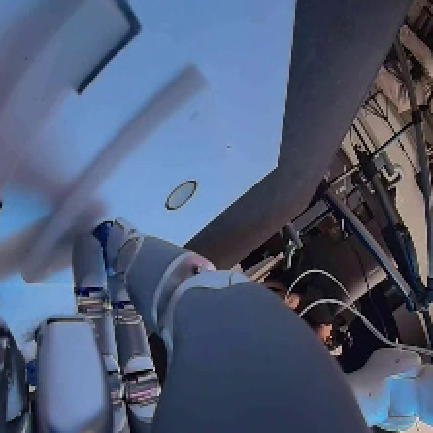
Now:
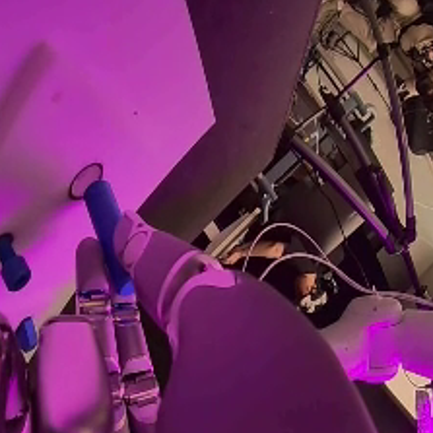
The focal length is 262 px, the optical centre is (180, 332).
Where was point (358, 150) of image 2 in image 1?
[386, 208]
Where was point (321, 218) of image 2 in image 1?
[344, 271]
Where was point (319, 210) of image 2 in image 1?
[342, 263]
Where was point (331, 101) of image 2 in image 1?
[364, 160]
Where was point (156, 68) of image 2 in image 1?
[254, 114]
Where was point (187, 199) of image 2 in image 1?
[234, 233]
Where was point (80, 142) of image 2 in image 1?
[188, 160]
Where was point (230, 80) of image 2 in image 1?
[296, 133]
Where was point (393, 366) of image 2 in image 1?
[410, 417]
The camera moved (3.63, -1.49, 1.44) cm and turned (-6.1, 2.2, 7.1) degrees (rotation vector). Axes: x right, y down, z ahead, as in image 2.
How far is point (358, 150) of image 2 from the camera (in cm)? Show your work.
Same point in image 1: (386, 208)
Lens distortion: too large to triangulate
Depth ≈ 48.8 cm
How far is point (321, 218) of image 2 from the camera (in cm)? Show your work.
Same point in image 1: (344, 271)
Lens distortion: too large to triangulate
Depth ≈ 131.9 cm
